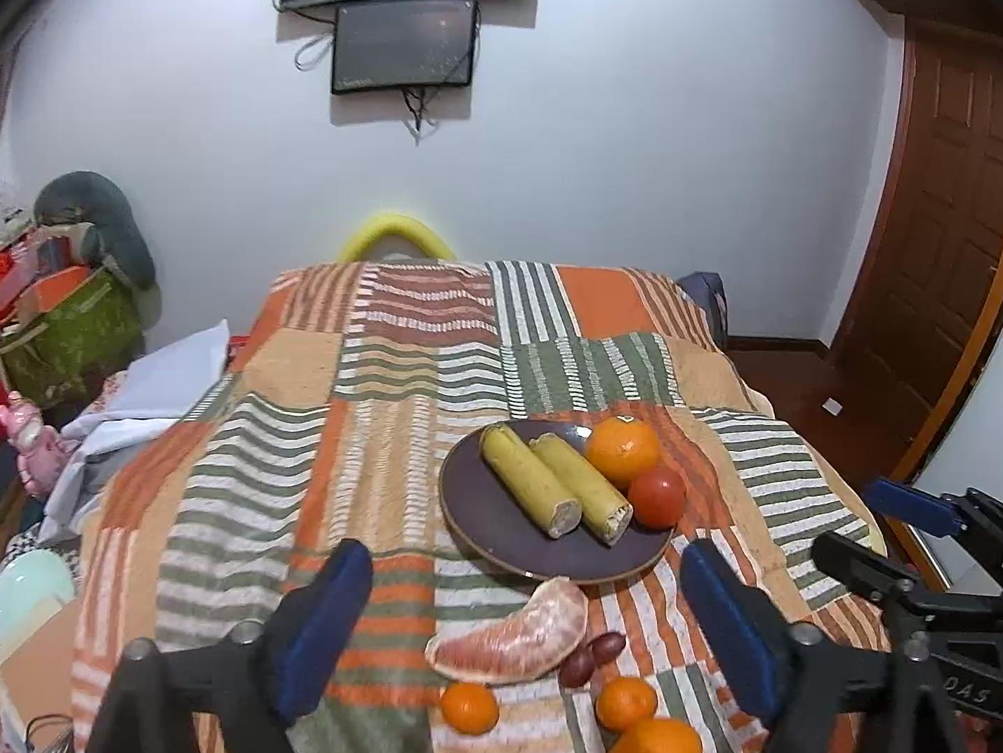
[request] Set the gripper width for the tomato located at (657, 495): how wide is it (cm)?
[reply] about 4.4 cm
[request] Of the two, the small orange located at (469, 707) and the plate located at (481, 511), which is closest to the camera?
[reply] the small orange
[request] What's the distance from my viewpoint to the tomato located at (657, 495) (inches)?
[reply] about 12.6 in
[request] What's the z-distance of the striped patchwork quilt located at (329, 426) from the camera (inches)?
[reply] about 15.2 in
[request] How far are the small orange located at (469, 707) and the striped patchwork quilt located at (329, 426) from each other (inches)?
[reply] about 11.4 in
